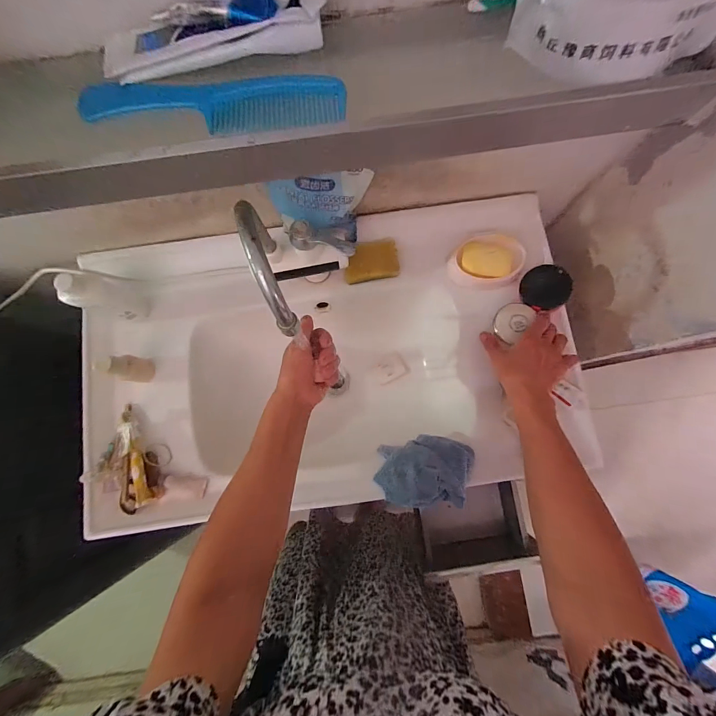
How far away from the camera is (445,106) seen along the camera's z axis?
0.311m

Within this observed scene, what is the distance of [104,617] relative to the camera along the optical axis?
5.209 ft

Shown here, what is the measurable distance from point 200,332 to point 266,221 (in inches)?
8.72

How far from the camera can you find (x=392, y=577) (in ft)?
1.827

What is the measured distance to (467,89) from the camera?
0.301 m

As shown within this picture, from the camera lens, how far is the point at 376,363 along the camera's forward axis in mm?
684

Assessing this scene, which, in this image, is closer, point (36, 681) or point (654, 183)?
point (654, 183)

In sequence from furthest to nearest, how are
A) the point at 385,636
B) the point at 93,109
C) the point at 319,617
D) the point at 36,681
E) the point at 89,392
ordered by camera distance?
1. the point at 36,681
2. the point at 89,392
3. the point at 319,617
4. the point at 385,636
5. the point at 93,109

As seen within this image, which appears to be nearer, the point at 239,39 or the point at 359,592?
the point at 239,39

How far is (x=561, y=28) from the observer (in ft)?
0.753

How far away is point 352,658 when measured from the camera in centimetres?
38.9

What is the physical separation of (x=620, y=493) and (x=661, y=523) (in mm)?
131

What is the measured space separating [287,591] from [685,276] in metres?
0.780

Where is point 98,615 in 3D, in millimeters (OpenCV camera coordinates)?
(-1243, 1232, 1566)

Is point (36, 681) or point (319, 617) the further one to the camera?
point (36, 681)

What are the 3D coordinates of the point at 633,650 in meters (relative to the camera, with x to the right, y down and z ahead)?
(0.206, 0.218, 0.244)

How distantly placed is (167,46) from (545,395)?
20.51 inches

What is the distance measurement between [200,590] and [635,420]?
141.6 centimetres

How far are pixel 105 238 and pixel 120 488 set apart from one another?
379 millimetres

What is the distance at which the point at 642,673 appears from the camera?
0.747 feet

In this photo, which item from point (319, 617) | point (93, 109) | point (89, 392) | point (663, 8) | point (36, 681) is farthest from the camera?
point (36, 681)

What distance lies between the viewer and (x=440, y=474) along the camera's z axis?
0.473 metres

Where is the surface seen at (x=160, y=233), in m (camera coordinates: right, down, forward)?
(-0.316, -0.201, 0.525)
